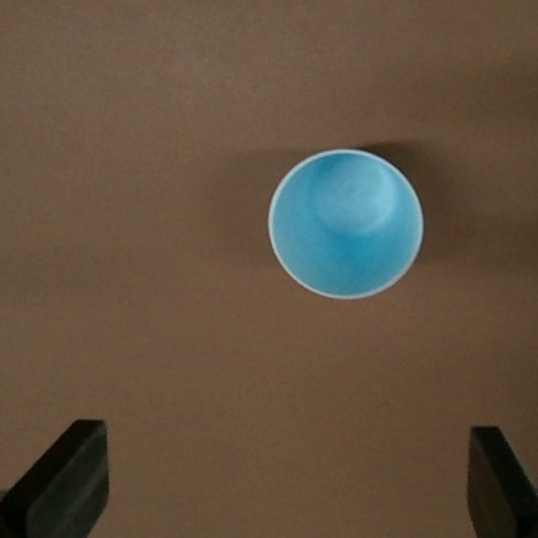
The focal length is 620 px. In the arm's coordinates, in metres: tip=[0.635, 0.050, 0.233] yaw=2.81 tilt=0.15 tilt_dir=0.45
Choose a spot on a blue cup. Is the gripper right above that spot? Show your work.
Blue cup: pixel (346, 210)
Going straight down, the gripper lands at: (345, 272)
Error right in the picture ≈ -0.004 m
Error up in the picture ≈ 0.023 m
Picture right, in the arm's axes = (cos(yaw), sin(yaw)) = (cos(2.81), sin(2.81)) = (-0.946, 0.326)
Picture up, in the arm's axes = (-sin(yaw), cos(yaw)) = (-0.326, -0.946)
Move = error right * picture right + error up * picture up = -0.004 * (-0.946, 0.326) + 0.023 * (-0.326, -0.946) = (-0.004, -0.023) m
Goal = tip + move = (0.635, 0.050) + (-0.004, -0.023) = (0.631, 0.027) m
Distance to move = sqrt((-0.004)^2 + (-0.023)^2) = 0.023 m
Lined up (within 0.02 m)? 0.023 >= 0.02, so no
